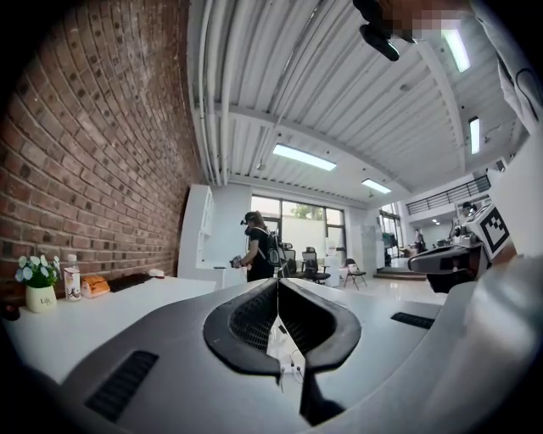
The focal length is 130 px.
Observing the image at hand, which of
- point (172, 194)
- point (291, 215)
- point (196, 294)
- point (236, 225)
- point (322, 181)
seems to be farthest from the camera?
point (291, 215)

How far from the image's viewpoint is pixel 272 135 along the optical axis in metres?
1.999

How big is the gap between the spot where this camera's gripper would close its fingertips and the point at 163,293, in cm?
90.0

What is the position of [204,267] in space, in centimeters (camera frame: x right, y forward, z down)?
(-95.9, 156.4, 70.2)

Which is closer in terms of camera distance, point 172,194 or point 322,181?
point 172,194

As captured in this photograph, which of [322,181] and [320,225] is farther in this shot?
[320,225]

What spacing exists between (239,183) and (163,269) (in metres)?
2.576

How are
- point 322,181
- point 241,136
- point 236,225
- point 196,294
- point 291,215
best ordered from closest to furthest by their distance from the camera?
point 196,294 < point 241,136 < point 236,225 < point 322,181 < point 291,215

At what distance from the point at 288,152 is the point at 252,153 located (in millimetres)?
942

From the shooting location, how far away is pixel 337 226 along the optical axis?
437.6 cm

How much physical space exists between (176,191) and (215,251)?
1708 mm

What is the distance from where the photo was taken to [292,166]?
2879 mm

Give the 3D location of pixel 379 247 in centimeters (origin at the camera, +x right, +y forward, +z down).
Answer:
(400.9, 403.3, 118.0)

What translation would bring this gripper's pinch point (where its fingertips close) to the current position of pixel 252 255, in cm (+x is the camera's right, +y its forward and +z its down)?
(-26.0, 132.6, 40.2)

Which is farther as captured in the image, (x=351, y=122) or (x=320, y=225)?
(x=320, y=225)

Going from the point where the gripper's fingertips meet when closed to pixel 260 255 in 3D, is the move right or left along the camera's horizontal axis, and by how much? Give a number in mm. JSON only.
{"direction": "left", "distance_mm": 175}

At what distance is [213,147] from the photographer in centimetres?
172.7

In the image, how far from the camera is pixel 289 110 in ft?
5.103

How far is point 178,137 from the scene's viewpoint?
1073mm

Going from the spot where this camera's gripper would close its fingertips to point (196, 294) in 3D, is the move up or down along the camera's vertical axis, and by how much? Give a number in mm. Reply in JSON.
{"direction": "down", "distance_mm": 447}

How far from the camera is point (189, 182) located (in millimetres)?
1715

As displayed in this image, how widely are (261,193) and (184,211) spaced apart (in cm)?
226.6

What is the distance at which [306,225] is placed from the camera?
3.995 meters

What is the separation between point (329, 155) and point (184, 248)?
9.848 ft

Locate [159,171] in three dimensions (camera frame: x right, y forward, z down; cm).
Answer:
(-103.6, 90.6, -40.5)

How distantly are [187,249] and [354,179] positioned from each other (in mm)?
3995

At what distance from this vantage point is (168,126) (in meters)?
0.827
